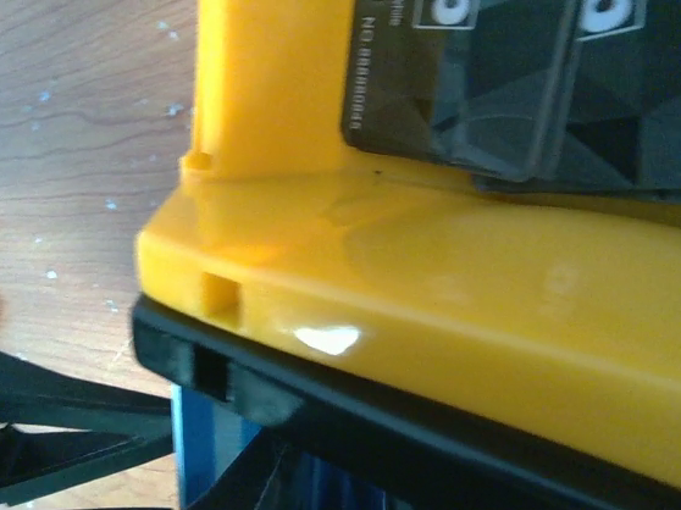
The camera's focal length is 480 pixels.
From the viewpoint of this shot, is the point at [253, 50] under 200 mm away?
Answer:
yes
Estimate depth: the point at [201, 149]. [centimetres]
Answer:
10.4 cm
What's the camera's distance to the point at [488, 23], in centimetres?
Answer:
9.8 cm
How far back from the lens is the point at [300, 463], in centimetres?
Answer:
7.2 cm
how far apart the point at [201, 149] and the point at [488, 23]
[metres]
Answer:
0.066 m
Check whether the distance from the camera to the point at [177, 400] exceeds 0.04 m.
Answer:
yes
